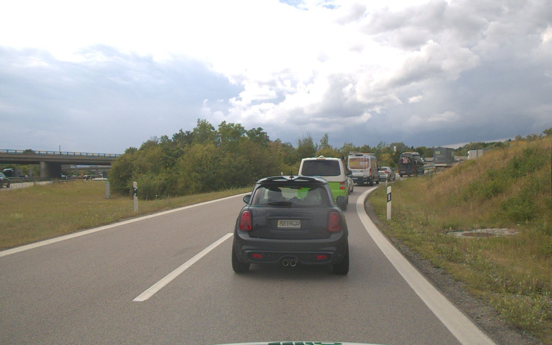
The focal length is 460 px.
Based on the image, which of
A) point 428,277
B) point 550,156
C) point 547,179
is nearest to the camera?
point 428,277

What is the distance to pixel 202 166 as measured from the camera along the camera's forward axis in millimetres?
41568

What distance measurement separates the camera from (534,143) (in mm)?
21201

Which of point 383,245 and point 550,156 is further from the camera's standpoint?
point 550,156

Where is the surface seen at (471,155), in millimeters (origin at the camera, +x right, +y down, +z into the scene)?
(11877, -835, 28923)

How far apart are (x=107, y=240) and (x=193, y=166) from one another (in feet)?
107

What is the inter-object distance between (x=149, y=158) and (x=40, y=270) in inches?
1751

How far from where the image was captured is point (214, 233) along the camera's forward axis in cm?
1124

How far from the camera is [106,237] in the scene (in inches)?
411

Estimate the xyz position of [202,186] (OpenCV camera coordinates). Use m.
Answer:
(-6.73, 1.37, 40.28)

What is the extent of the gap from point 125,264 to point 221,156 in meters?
41.5

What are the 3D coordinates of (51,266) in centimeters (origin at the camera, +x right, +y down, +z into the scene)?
(-366, 147, 742)

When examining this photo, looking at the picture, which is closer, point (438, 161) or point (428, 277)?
point (428, 277)

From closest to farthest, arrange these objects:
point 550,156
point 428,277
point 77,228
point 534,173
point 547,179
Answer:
point 428,277 → point 77,228 → point 547,179 → point 534,173 → point 550,156

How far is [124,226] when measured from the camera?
12664 millimetres

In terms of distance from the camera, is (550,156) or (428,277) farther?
(550,156)

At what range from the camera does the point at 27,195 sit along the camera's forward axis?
37593mm

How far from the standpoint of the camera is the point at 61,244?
9.54 meters

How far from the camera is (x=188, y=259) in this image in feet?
26.3

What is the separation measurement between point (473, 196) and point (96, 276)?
1571 cm

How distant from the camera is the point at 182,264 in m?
7.58

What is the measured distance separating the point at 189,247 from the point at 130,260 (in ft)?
5.22

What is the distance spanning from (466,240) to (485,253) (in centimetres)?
85
